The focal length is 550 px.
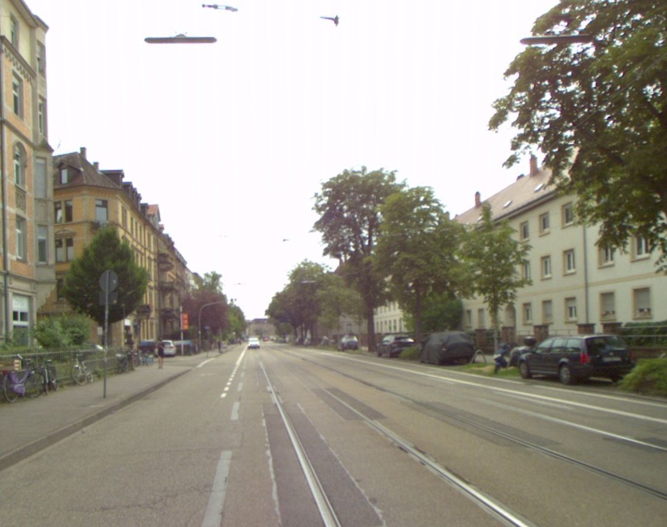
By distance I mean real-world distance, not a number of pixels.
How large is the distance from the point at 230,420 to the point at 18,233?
896 inches

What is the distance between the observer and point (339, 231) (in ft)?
138

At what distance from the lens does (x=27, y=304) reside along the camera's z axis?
27806mm

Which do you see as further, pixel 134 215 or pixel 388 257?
pixel 134 215

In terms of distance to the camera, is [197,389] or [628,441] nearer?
[628,441]

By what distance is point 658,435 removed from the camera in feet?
30.1

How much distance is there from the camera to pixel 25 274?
1081 inches

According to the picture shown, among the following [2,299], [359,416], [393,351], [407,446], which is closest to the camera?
[407,446]

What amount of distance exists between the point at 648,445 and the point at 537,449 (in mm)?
1718

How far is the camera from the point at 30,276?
92.0 ft

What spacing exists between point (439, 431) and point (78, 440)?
650cm

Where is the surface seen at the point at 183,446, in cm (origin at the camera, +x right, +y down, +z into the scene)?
(-241, 291, 825)

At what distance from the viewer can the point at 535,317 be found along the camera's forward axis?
40.5 meters

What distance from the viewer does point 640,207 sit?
46.5 feet

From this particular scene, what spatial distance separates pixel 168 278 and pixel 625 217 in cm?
6932

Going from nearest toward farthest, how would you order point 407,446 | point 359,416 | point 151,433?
point 407,446
point 151,433
point 359,416

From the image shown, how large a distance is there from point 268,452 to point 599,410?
26.2 feet

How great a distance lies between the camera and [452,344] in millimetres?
27261

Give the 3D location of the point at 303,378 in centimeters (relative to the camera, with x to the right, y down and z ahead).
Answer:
(-132, 470, 2178)

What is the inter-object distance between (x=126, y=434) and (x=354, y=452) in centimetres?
450

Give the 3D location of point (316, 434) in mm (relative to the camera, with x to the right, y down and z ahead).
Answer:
(-321, 3030, 9444)

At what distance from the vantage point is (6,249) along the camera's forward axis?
84.0 ft
